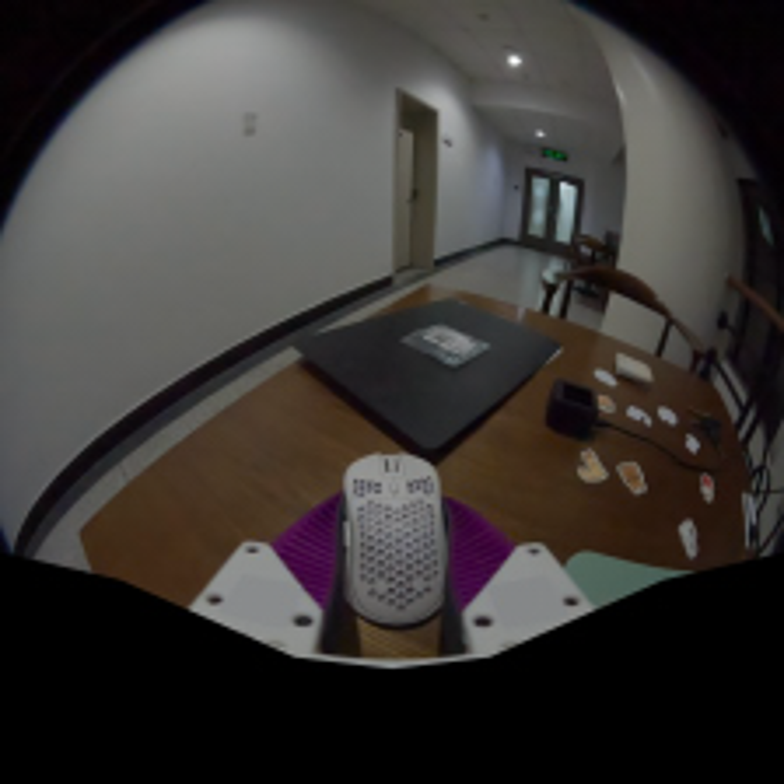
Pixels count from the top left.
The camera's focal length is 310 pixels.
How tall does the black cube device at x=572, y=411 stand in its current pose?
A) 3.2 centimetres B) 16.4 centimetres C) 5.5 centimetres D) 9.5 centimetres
A
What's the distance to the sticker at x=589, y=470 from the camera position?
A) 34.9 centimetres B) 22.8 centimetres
B
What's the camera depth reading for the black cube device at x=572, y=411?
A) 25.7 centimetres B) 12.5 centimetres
A
